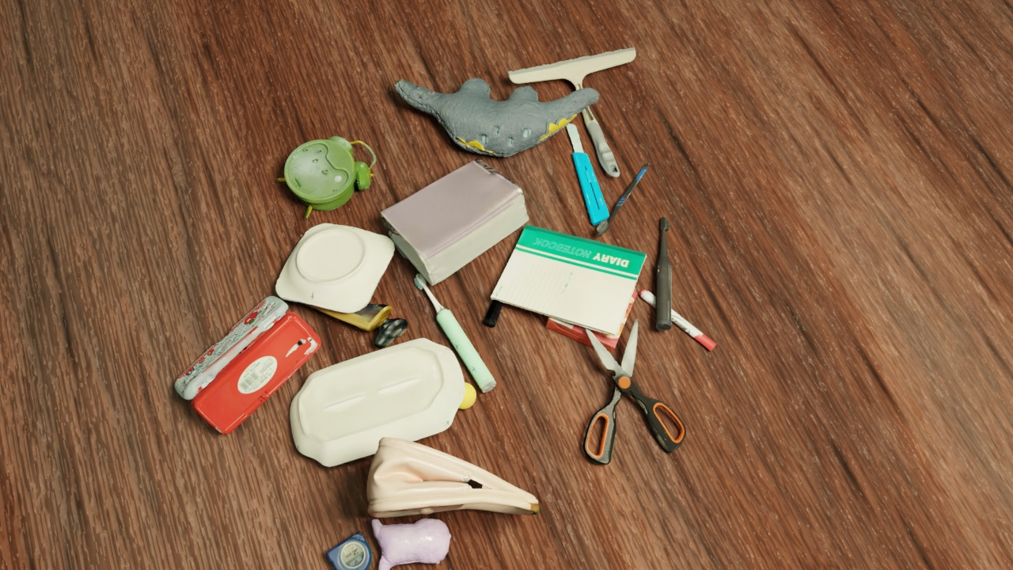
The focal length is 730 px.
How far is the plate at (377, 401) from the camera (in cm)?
107.0
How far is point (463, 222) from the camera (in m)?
1.13
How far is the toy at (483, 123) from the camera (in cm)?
125.2
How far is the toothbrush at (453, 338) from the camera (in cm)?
114.3
